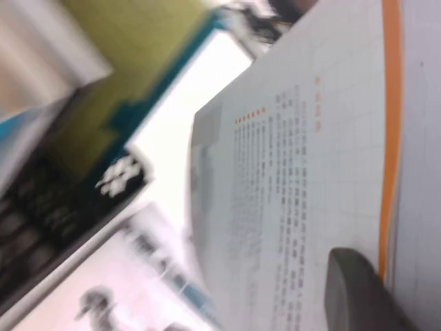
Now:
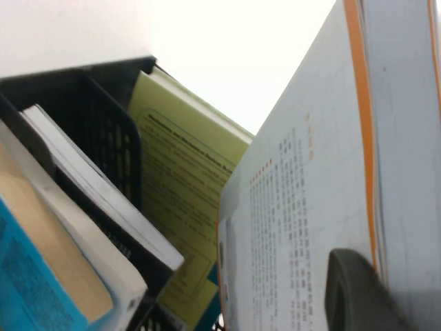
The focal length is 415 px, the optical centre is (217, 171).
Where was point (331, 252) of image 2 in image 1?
on the gripper
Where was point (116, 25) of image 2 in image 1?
out of view
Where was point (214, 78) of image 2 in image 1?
out of view
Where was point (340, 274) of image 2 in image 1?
on the gripper
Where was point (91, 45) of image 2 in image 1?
out of view
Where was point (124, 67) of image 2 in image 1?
out of view
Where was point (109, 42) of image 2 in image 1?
out of view
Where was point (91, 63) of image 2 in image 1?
out of view
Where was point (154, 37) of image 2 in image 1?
out of view
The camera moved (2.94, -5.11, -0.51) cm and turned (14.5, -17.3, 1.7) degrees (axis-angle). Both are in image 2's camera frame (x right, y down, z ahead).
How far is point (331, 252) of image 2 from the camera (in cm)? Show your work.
In image 1: it moves with the camera, so can't triangulate
Depth by eye ≈ 10.9 cm
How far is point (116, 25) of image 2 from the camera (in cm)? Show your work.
In image 1: out of view, so can't triangulate
Depth by eye ≈ 39.8 cm
